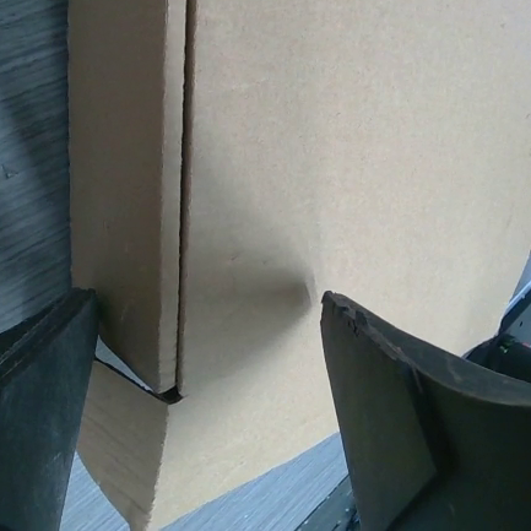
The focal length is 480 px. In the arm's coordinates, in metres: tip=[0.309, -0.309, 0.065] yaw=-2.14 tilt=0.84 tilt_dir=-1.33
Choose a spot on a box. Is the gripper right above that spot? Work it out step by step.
Box: at (307, 120)
Going straight down, the gripper lands at: (208, 298)
Error right in the picture ≈ 0.023 m
Error up in the picture ≈ 0.054 m
Picture right, in the arm's axes = (cos(yaw), sin(yaw)) = (cos(-2.14), sin(-2.14)) = (-0.539, -0.842)
Picture up, in the arm's axes = (-sin(yaw), cos(yaw)) = (0.842, -0.539)
Move = error right * picture right + error up * picture up = 0.023 * (-0.539, -0.842) + 0.054 * (0.842, -0.539) = (0.033, -0.048) m
Goal = tip + move = (0.309, -0.309) + (0.033, -0.048) = (0.342, -0.357) m
Distance to move = sqrt(0.033^2 + (-0.048)^2) = 0.058 m
Lined up (within 0.02 m)? 0.058 >= 0.02, so no
